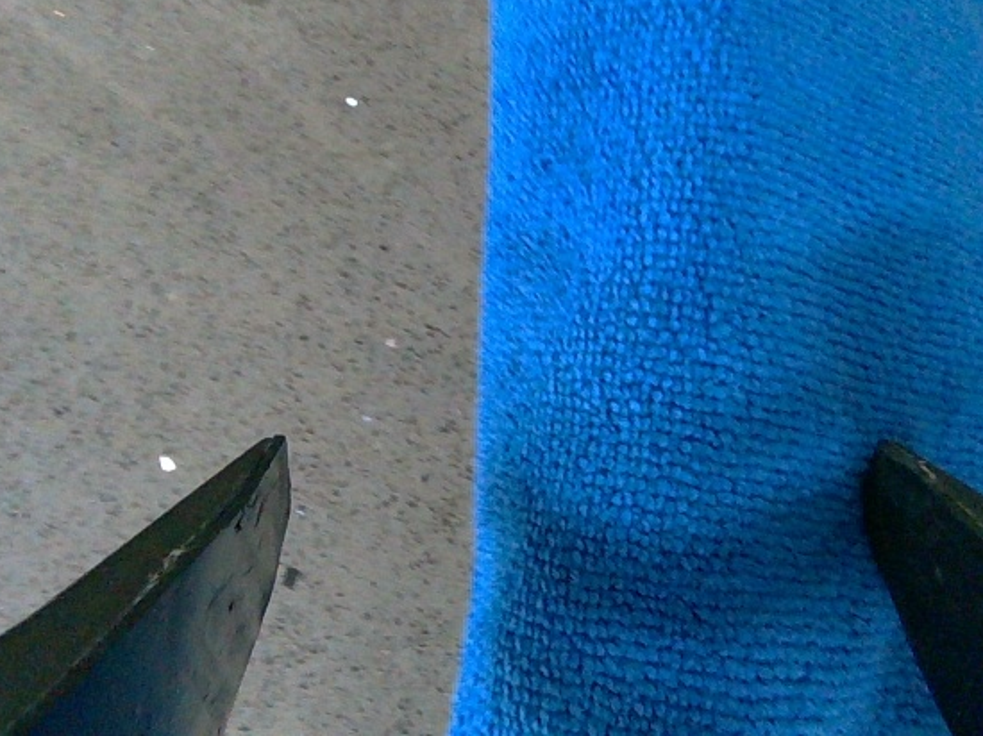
**Question:** Determine the vertical component, in the gripper camera image, of the blue towel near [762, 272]'s offset from the gripper's pointing line. (Unit: centimeters) A rough figure will do. Spell it out.
**Answer:** up: three centimetres

**Question:** what is distance of the blue towel to the camera
(Unit: centimeters) A rough figure will do. Spell it out.
**Answer:** ten centimetres

